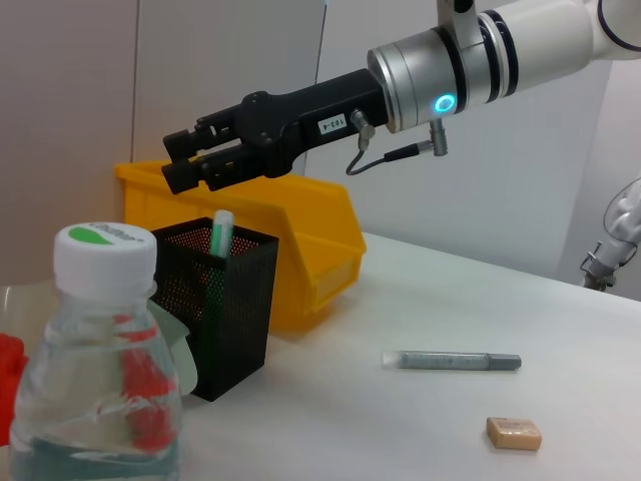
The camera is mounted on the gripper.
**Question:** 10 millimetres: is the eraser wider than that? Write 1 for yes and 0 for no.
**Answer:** 1

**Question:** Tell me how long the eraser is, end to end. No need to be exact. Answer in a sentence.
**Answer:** Judging from the image, the eraser is about 36 millimetres long.

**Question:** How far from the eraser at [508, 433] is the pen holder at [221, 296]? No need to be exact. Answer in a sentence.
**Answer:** The segment joining the pen holder at [221, 296] and the eraser at [508, 433] has a length of 220 millimetres.

